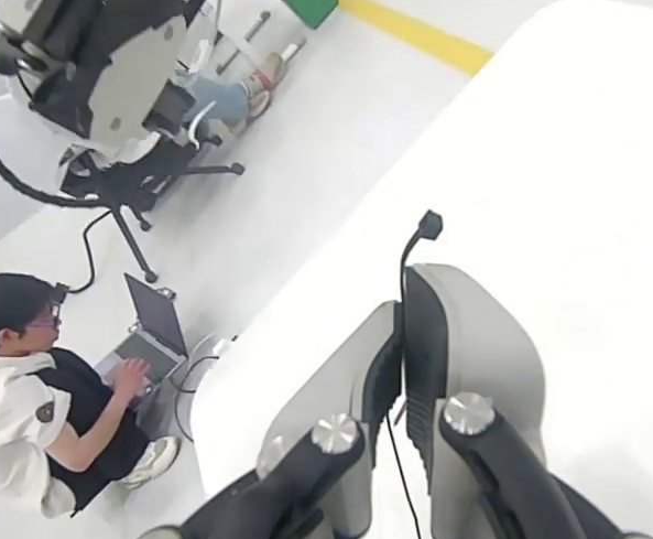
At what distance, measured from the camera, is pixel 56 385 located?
1597mm

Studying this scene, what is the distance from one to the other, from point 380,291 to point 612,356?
217mm

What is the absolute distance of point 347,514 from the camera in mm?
84

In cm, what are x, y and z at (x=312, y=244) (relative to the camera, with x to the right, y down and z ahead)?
(-2.9, -8.1, 175.8)

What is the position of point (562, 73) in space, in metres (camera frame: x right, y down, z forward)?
(0.216, -0.177, 0.425)

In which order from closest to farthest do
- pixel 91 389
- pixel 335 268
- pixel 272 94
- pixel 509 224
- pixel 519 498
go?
pixel 519 498
pixel 509 224
pixel 335 268
pixel 91 389
pixel 272 94

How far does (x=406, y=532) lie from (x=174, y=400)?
170.4 centimetres

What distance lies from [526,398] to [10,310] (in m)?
1.69

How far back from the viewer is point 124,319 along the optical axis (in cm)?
255.9

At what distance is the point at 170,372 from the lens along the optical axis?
1.97 meters

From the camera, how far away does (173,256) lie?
2.47 meters

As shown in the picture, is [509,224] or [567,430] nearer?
[567,430]

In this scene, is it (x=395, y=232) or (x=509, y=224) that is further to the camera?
(x=395, y=232)

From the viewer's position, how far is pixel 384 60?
2019 millimetres

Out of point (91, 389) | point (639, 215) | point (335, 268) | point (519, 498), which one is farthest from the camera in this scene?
point (91, 389)

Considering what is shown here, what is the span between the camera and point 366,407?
9.6cm

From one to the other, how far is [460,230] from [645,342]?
185mm

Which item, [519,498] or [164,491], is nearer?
[519,498]

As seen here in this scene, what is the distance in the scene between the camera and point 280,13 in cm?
291.8

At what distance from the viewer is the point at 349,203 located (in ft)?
5.67

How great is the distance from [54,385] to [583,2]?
5.449 ft

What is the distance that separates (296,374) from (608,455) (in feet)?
0.95

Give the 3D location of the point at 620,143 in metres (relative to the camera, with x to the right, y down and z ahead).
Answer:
(0.227, -0.096, 0.350)
